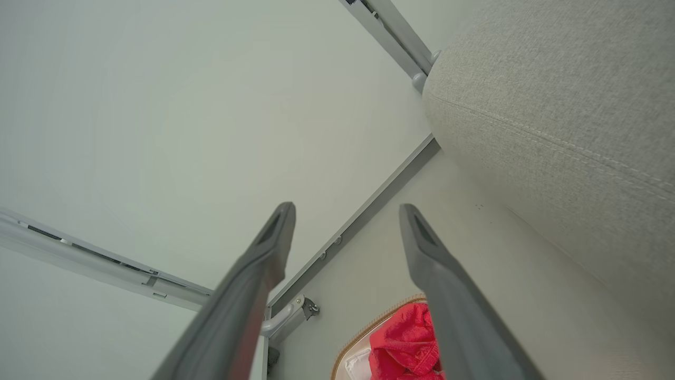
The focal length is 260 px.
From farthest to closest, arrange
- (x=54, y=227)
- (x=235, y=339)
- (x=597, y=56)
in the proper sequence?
(x=54, y=227)
(x=597, y=56)
(x=235, y=339)

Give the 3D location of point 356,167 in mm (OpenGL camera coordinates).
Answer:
(60, 66, -778)

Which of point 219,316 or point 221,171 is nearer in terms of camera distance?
point 219,316

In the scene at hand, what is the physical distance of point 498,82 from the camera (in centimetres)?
27.4

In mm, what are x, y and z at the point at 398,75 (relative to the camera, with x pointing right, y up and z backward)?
(160, 296, -669)

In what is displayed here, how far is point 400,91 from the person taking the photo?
2.258 feet

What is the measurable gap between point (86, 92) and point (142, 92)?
11.9 centimetres

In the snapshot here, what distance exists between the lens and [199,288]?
0.90 m

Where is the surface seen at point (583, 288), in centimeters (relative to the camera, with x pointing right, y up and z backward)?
(38.2, -15.2, -38.6)

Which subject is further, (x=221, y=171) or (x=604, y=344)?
(x=221, y=171)

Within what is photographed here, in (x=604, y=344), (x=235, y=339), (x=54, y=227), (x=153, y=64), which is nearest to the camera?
(x=235, y=339)

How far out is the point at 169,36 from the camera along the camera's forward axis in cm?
54.7

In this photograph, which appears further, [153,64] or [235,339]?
[153,64]

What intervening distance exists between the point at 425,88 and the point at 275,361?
97.6 centimetres

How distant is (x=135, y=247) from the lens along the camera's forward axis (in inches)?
31.02

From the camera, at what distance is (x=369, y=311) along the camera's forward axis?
0.70 m

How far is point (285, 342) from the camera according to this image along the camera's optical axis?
930mm

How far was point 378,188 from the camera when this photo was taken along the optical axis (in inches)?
32.50

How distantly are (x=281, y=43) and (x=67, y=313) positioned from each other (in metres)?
0.81

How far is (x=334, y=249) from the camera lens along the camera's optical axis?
981 mm

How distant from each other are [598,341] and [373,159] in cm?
58.6

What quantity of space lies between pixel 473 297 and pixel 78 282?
0.94 metres

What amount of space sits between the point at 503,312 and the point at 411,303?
0.577ft
